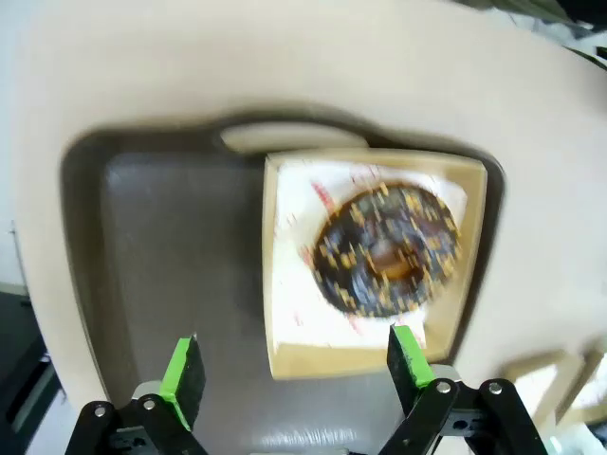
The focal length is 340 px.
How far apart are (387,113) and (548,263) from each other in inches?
8.58

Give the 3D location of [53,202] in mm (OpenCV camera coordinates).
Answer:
(-179, -21, 201)

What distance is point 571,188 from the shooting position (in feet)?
0.800

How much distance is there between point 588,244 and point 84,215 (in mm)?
445

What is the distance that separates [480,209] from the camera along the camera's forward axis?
192 mm

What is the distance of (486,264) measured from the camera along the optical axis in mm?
221

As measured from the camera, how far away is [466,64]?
201 mm

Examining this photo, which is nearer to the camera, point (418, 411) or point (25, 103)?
point (418, 411)

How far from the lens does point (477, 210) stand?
0.193m

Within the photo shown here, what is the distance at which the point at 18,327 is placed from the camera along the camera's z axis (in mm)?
848

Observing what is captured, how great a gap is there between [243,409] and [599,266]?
0.408m

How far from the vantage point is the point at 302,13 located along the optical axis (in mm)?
182

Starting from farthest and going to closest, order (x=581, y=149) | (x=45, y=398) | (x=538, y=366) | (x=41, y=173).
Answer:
(x=45, y=398) → (x=538, y=366) → (x=581, y=149) → (x=41, y=173)

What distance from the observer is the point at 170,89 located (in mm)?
189

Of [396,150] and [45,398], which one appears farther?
[45,398]

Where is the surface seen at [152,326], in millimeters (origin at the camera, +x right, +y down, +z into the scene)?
(-114, 71, 236)

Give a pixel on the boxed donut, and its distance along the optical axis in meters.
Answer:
[384,251], 0.194 meters

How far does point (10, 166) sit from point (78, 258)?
3.89 inches
